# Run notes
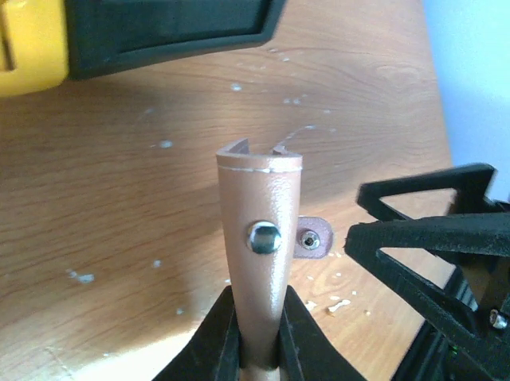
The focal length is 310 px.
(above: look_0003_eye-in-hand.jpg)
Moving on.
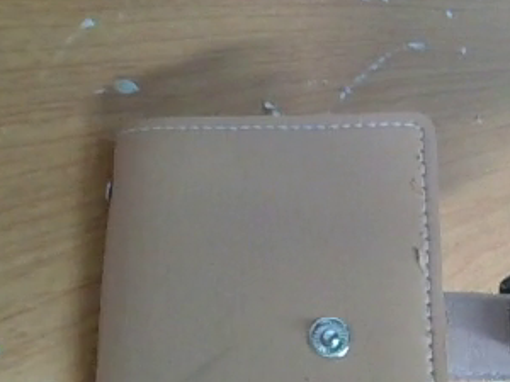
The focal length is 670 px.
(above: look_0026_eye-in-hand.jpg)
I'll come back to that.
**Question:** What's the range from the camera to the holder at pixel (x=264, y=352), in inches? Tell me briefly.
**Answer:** 5.7 inches.

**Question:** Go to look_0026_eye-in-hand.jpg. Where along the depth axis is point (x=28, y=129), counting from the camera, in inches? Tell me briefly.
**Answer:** Depth: 6.4 inches.

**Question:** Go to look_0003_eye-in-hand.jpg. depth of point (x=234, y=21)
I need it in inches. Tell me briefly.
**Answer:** I'd estimate 6.0 inches.

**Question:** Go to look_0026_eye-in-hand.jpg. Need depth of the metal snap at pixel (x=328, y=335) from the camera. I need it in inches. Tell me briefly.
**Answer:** 5.7 inches from the camera.

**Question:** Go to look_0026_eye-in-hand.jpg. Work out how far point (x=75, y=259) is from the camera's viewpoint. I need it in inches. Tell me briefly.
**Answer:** 6.4 inches, roughly.

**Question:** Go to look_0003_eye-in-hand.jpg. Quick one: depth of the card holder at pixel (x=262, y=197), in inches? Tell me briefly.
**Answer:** Its depth is about 2.3 inches.

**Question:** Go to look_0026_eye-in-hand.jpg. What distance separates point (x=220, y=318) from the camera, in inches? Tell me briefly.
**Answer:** It's 5.9 inches away.

